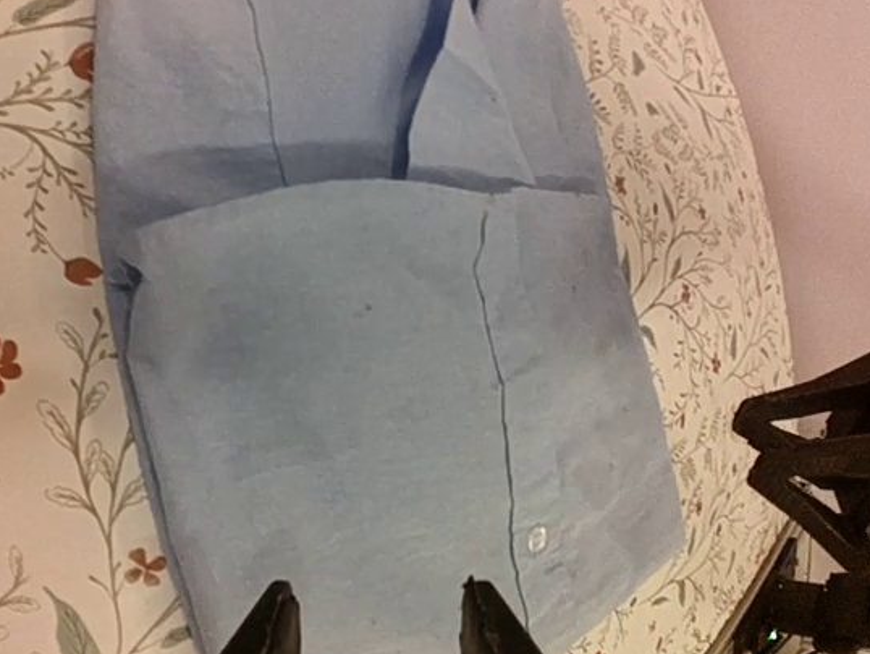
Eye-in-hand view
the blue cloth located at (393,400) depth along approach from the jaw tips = 0.090 m
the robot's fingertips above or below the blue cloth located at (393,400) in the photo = below
